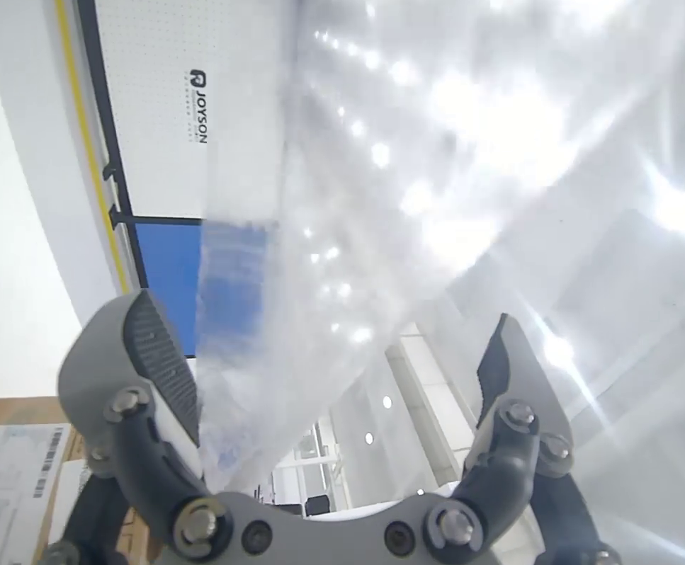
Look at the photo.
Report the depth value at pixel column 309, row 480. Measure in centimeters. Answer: Its depth is about 572.6 centimeters.
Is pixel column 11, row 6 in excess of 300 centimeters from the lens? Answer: nope
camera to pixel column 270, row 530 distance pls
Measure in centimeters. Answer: About 5.8 centimeters.
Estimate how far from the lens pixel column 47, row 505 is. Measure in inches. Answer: I'd estimate 7.1 inches.
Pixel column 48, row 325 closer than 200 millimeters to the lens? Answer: nope
